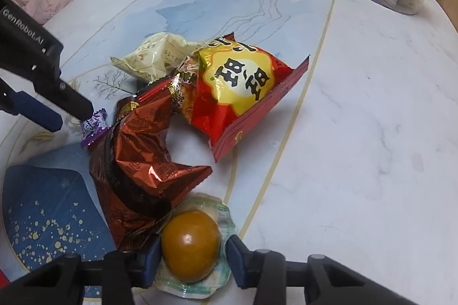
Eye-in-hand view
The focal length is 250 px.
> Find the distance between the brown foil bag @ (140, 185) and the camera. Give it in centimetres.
13.8 cm.
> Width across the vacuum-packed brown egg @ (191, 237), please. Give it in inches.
1.3 in.
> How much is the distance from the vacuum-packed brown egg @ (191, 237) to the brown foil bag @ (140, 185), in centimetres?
4.0 cm.
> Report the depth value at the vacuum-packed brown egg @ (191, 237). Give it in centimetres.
12.9 cm.
